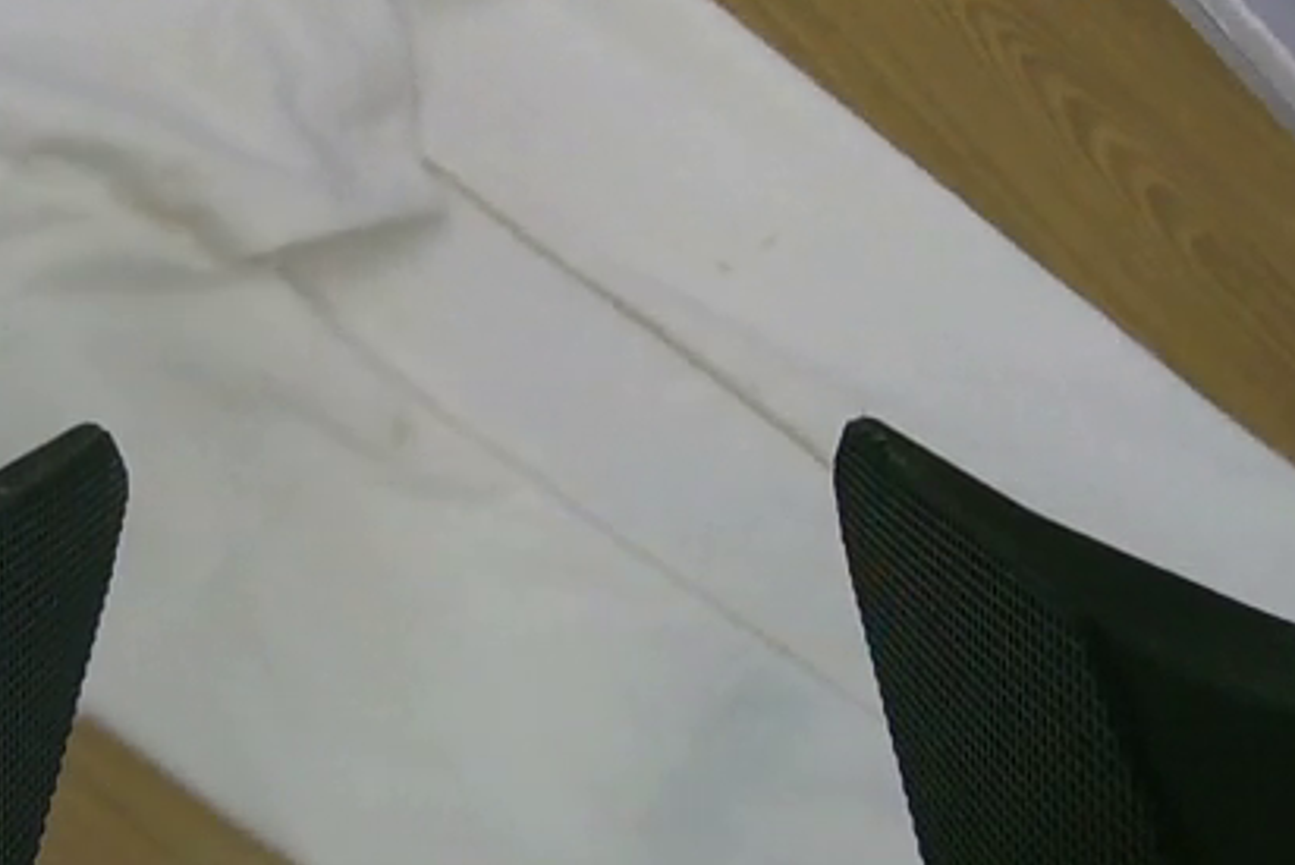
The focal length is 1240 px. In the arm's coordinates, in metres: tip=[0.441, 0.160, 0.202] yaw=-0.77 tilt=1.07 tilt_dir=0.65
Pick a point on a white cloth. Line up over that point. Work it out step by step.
White cloth: pixel (33, 42)
Going straight down, the gripper lands at: (320, 485)
Offset right in the picture ≈ -0.078 m
Offset up in the picture ≈ 0.118 m
Picture right, in the arm's axes = (cos(yaw), sin(yaw)) = (cos(-0.77), sin(-0.77)) = (0.718, -0.696)
Picture up, in the arm's axes = (-sin(yaw), cos(yaw)) = (0.696, 0.718)
Move = offset right × picture right + offset up × picture up = -0.078 × (0.718, -0.696) + 0.118 × (0.696, 0.718) = (0.026, 0.139) m
Goal = tip + move = (0.441, 0.160) + (0.026, 0.139) = (0.467, 0.299) m
Length of the move = √(0.026² + 0.139²) = 0.141 m
Lined up to begin with (within 0.02 m)? 0.141 ≥ 0.02, so no
